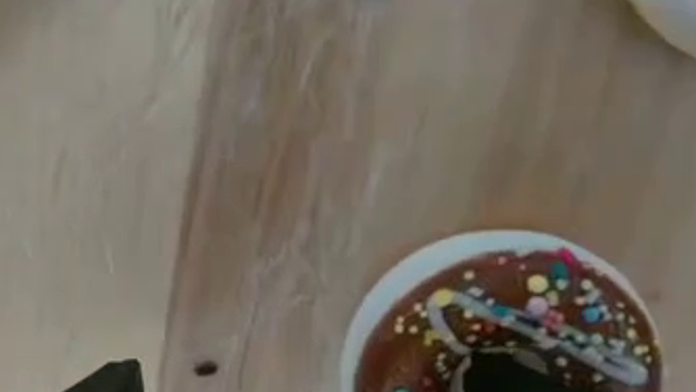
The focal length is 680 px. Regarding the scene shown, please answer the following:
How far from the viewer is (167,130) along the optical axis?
11.7 cm

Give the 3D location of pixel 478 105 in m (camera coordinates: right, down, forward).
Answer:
(0.021, -0.015, 0.120)

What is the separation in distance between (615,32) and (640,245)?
37 millimetres

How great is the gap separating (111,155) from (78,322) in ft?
0.114

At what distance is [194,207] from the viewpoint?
4.75 inches

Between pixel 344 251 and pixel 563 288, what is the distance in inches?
1.46

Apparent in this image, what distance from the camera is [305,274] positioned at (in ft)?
0.413

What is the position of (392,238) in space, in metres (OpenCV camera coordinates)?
(0.008, 0.008, 0.125)

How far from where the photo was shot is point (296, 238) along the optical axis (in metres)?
0.124

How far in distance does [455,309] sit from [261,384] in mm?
44

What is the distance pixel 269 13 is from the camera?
113mm

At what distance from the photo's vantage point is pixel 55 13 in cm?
11.0

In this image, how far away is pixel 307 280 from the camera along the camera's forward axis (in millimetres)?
126

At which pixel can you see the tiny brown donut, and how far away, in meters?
(415, 365), 0.112 meters

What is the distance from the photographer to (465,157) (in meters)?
0.122
